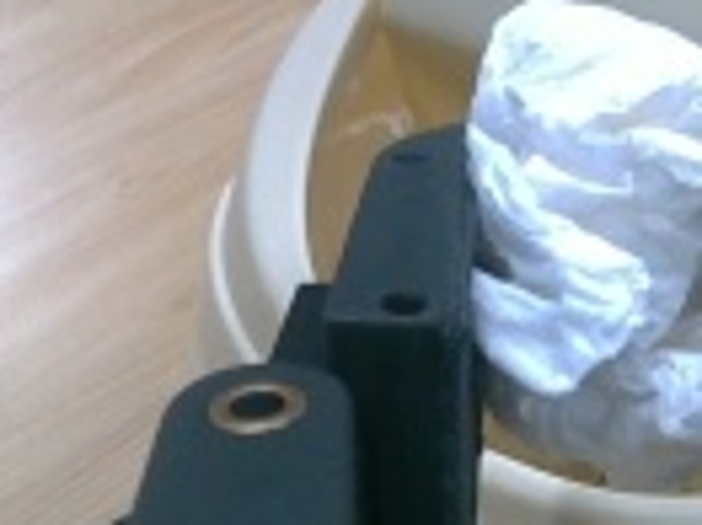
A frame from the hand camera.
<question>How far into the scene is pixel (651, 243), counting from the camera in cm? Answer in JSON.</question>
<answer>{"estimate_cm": 9.4}</answer>
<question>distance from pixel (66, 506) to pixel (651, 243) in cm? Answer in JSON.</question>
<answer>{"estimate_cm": 26.0}</answer>
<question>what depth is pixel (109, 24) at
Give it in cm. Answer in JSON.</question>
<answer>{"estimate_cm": 54.0}</answer>
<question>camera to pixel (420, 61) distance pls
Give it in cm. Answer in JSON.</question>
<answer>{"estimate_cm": 17.8}</answer>
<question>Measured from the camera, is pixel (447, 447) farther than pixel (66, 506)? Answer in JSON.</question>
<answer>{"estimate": false}</answer>
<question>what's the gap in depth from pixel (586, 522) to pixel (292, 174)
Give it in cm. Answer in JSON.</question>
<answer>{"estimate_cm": 2.9}</answer>
